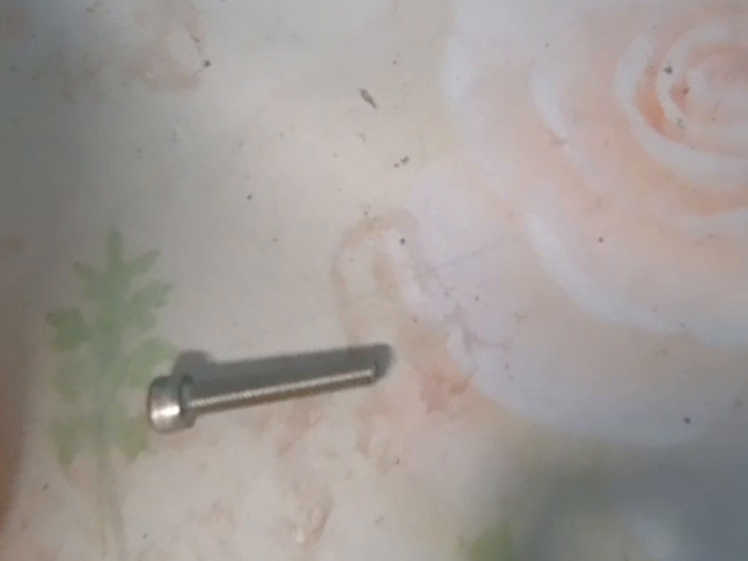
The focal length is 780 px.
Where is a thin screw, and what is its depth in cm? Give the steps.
Location: (203, 387)
Endpoints: (146, 401), (379, 344)
Span in pixels = √((379 − 146)² + (401 − 344)²) = 240 px
Real span ≈ 4.0 cm
Depth = focal length × real span / span in pixels = 780 × 4.0 / 240 = 13.0 cm
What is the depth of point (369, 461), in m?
0.12
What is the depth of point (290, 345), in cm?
13.0
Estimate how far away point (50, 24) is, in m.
0.15
